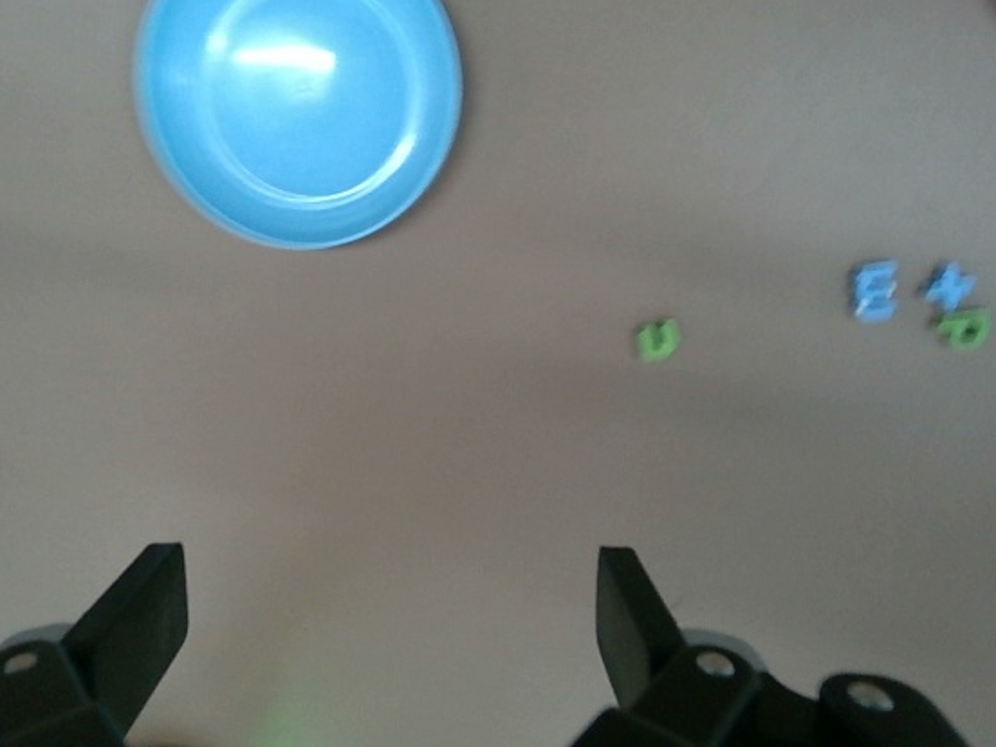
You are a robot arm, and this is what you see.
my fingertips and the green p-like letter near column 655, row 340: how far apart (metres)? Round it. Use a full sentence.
Measured from the fingertips, the green p-like letter near column 655, row 340 is 0.37 metres away.
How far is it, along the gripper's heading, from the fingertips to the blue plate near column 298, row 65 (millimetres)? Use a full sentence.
Ignoring sideways offset, the blue plate near column 298, row 65 is ahead of the fingertips along the tool axis by 299 millimetres.
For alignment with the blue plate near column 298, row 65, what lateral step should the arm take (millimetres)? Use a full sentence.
For the fingers to line up with the blue plate near column 298, row 65, the hand should shift 77 millimetres left.
